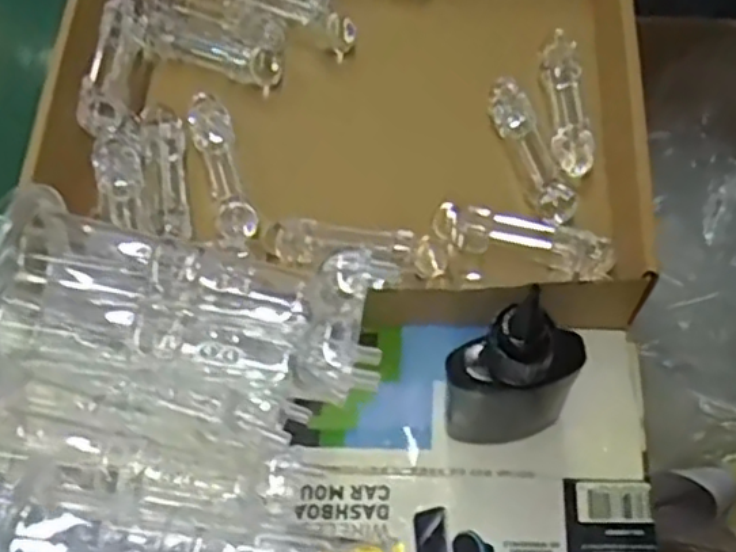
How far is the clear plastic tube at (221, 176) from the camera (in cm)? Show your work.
Edge pixels: (200, 92), (243, 244)
True size ≈ 8.8 cm
Size in the image = √((243 − 200)² + (244 − 92)²) = 158 px
Focal length ≈ 810 px
Distance = focal length × true size ÷ size in the image = 810 × 8.8 ÷ 158 = 45.1 cm
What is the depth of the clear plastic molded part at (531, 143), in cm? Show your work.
Edge pixels: (496, 81), (566, 222)
True size ≈ 8.9 cm
Size in the image = √((566 − 496)² + (222 − 81)²) = 157 px
Distance = focal length × true size ÷ size in the image = 810 × 8.9 ÷ 157 = 45.9 cm
